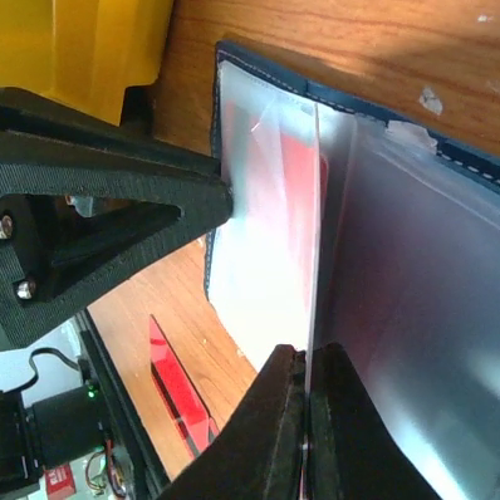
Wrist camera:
<question>Lateral offset, tool tip to the yellow plastic bin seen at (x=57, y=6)?
Options: left by 0.085 metres | right by 0.085 metres</question>
<answer>left by 0.085 metres</answer>
<question>What vertical jog, in the gripper's frame, puts the fingertips in line with the yellow plastic bin?
Options: up by 0.054 metres | down by 0.054 metres</question>
<answer>up by 0.054 metres</answer>
<question>How far in front of the tool tip does the yellow plastic bin sit along the tool axis, ignoring sideways offset?
Options: 0.030 metres | 0.055 metres | 0.100 metres</question>
<answer>0.100 metres</answer>
